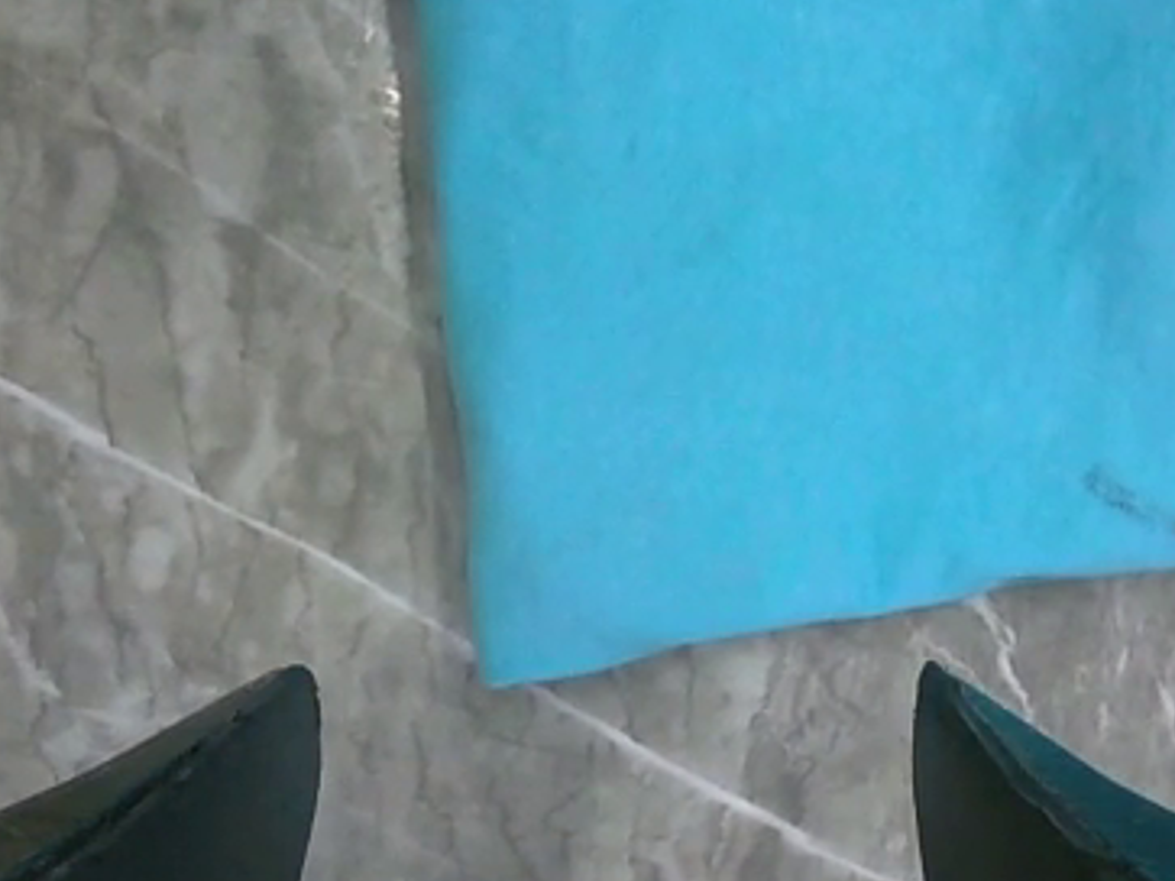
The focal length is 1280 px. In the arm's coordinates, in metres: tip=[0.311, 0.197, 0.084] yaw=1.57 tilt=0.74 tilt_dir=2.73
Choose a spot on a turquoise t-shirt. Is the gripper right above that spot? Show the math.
Turquoise t-shirt: pixel (975, 179)
Going straight down, the gripper lands at: (499, 595)
Offset right in the picture ≈ 0.086 m
Offset up in the picture ≈ 0.066 m
Picture right, in the arm's axes = (cos(yaw), sin(yaw)) = (cos(1.57), sin(1.57)) = (0.001, 1.000)
Picture up, in the arm's axes = (-sin(yaw), cos(yaw)) = (-1.000, 0.001)
Move = offset right × picture right + offset up × picture up = 0.086 × (0.001, 1.000) + 0.066 × (-1.000, 0.001) = (-0.066, 0.086) m
Goal = tip + move = (0.311, 0.197) + (-0.066, 0.086) = (0.245, 0.283) m
Distance to move = √((-0.066)² + 0.086²) = 0.108 m
Lined up (within 0.02 m)? 0.108 ≥ 0.02, so no
